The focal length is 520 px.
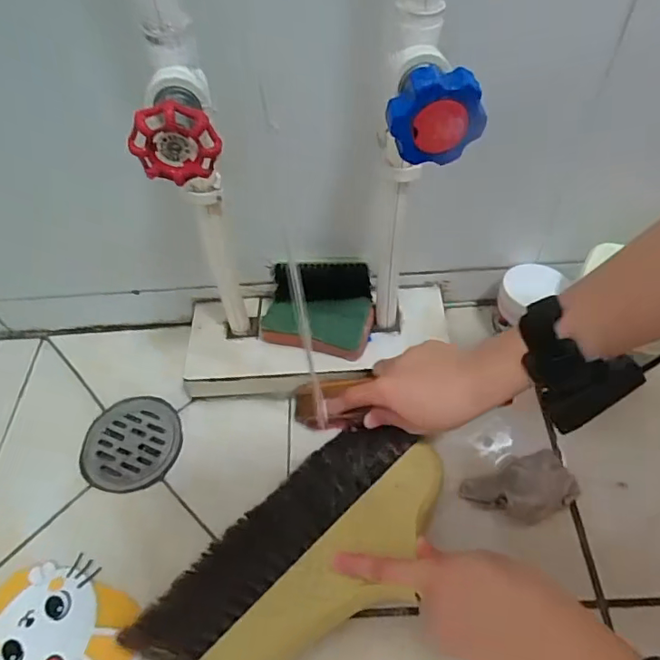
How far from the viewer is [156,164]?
0.296 m

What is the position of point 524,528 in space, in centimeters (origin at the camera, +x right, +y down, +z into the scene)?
(16.8, 17.1, 44.5)

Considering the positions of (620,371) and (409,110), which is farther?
(620,371)

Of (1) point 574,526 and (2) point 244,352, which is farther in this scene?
(2) point 244,352

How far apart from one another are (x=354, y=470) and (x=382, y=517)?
5.3 centimetres

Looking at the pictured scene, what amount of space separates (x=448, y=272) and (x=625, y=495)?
269mm

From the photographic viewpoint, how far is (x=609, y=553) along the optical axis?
0.437m

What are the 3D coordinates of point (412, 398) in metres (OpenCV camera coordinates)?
(0.066, 0.055, 0.413)

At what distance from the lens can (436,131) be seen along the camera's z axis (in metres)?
0.285

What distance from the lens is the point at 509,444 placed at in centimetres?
49.5

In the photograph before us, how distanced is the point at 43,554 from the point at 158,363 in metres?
0.210

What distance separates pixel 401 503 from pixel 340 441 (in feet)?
0.278

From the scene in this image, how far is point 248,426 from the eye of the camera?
533mm

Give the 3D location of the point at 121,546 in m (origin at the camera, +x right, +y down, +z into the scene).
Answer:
(-0.190, 0.196, 0.468)

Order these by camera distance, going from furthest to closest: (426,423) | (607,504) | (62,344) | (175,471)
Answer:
1. (62,344)
2. (175,471)
3. (607,504)
4. (426,423)

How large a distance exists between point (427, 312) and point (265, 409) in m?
0.201

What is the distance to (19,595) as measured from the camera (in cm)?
44.3

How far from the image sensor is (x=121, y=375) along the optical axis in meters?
0.578

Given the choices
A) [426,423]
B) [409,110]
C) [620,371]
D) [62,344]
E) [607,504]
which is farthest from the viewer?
[62,344]

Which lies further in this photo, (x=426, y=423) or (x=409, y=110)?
(x=426, y=423)

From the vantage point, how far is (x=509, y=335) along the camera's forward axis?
1.229 feet

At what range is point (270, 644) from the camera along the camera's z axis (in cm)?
38.7

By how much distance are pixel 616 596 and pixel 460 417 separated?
0.196 metres
